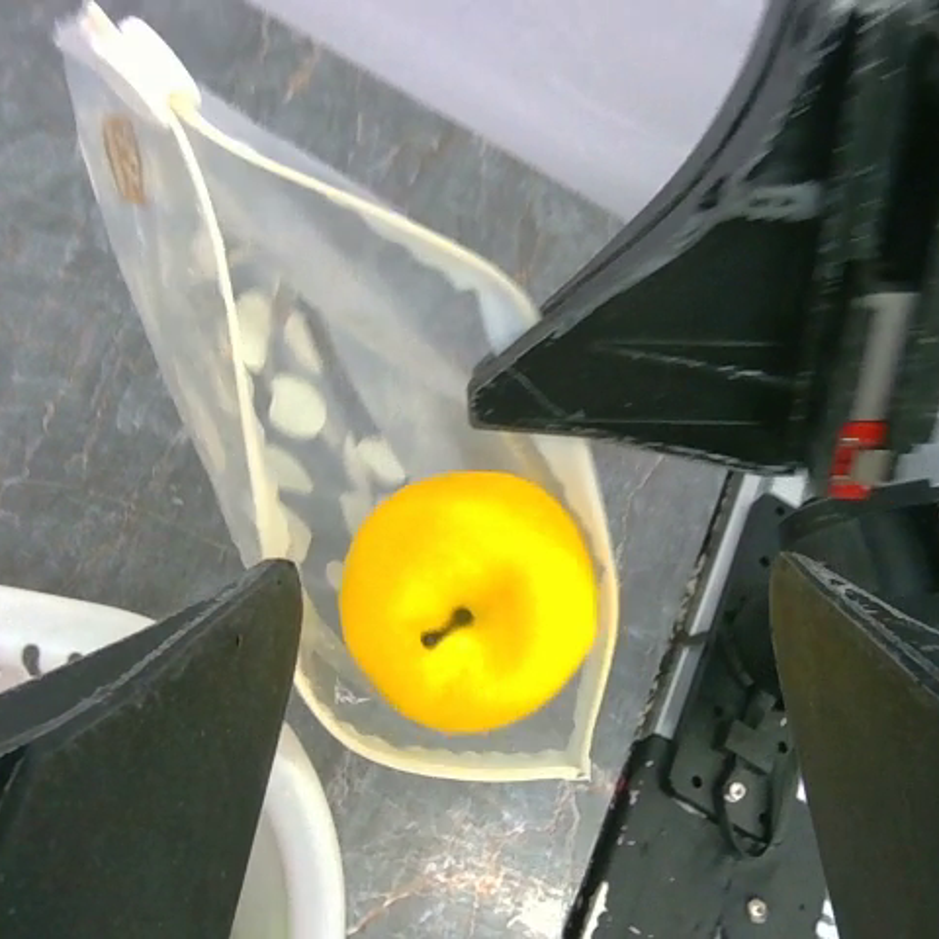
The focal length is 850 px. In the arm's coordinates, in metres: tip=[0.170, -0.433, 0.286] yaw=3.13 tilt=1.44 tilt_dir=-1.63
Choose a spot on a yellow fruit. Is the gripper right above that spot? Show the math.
Yellow fruit: at (470, 587)
Where the gripper would land: (458, 679)
Error right in the picture ≈ 0.000 m
Error up in the picture ≈ 0.019 m
Picture right, in the arm's axes = (cos(yaw), sin(yaw)) = (cos(3.13), sin(3.13)) = (-1.000, 0.012)
Picture up, in the arm's axes = (-sin(yaw), cos(yaw)) = (-0.012, -1.000)
Move = error right × picture right + error up × picture up = 0.000 × (-1.000, 0.012) + 0.019 × (-0.012, -1.000) = (0.000, -0.019) m
Target = tip + move = (0.170, -0.433) + (0.000, -0.019) = (0.170, -0.452) m
Length of the move = √(0.000² + (-0.019)²) = 0.019 m
Lined up (within 0.02 m)? 0.019 < 0.02, so yes
